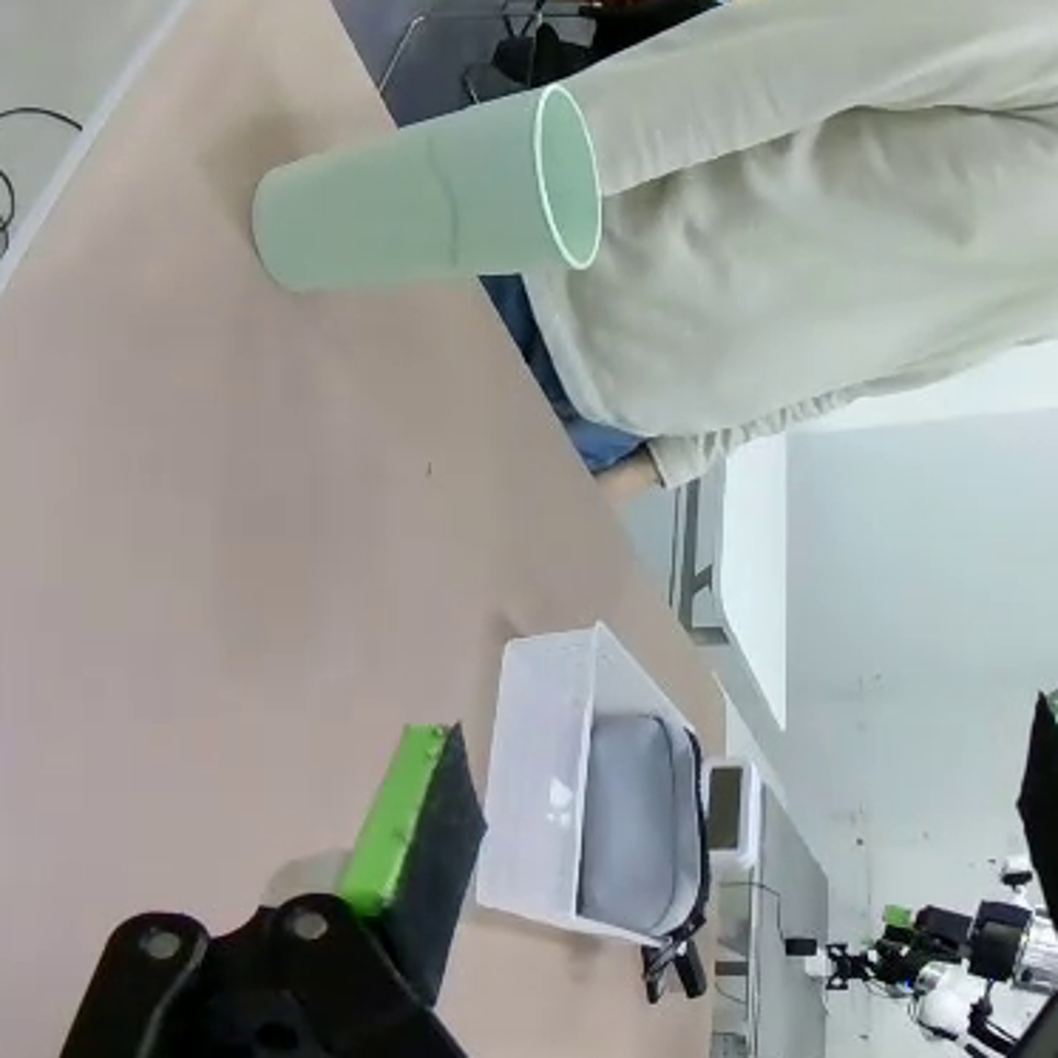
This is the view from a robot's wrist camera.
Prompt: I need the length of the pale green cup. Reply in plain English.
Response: The estimate for the length of the pale green cup is 6.8 inches.

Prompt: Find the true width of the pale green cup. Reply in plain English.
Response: Side to side, the width of the pale green cup is about 2.8 inches.

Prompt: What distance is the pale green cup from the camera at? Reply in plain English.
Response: The camera is separated from the pale green cup by 17.4 inches.

